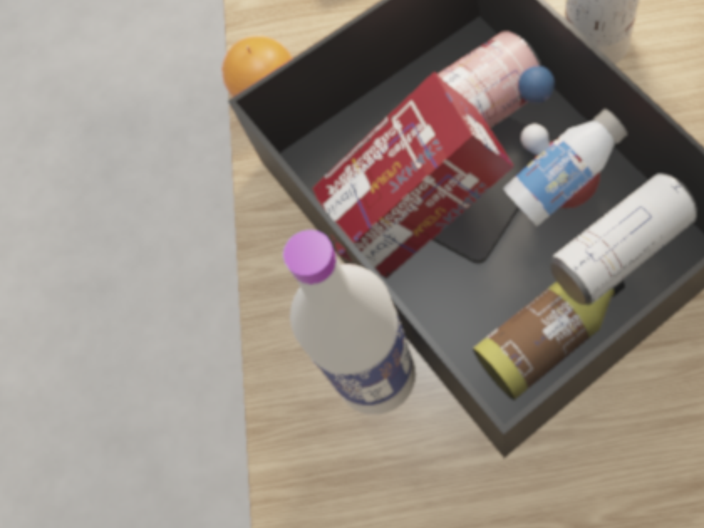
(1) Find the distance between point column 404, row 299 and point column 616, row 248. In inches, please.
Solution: The 3D distance between point column 404, row 299 and point column 616, row 248 comes to 8.8 inches.
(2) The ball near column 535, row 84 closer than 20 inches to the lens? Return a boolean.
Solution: false
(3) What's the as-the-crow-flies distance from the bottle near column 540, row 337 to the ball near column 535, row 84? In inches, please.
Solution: From the bottle near column 540, row 337 to the ball near column 535, row 84 it is 9.8 inches.
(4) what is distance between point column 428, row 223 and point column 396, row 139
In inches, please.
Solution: The vector from point column 428, row 223 to point column 396, row 139 has a length of 3.2 inches.
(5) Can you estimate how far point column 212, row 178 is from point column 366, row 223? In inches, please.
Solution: As the crow flies, point column 366, row 223 to point column 212, row 178 is 39.0 inches.
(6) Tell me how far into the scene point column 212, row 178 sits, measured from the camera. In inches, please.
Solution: Along the camera's viewing axis, point column 212, row 178 is 67.0 inches out.
